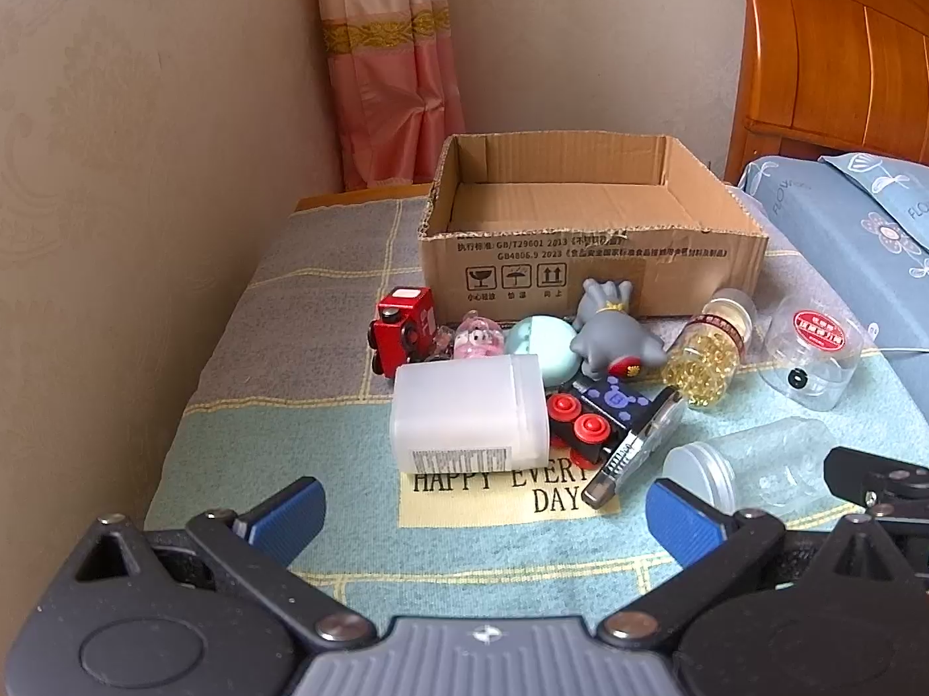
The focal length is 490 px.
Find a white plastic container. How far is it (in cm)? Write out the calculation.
Location: (476, 415)
Endpoints: (391, 421), (545, 410)
Size in the image = √((545 - 391)² + (421 - 410)²) = 154 px
Real size ≈ 8.0 cm
Distance = focal length · real size / size in the image = 490 · 8.0 / 154 = 25.5 cm
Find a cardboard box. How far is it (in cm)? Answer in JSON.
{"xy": [526, 215], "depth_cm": 45.7}
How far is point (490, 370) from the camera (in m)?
0.272
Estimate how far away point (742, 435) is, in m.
0.272
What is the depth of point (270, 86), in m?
0.549
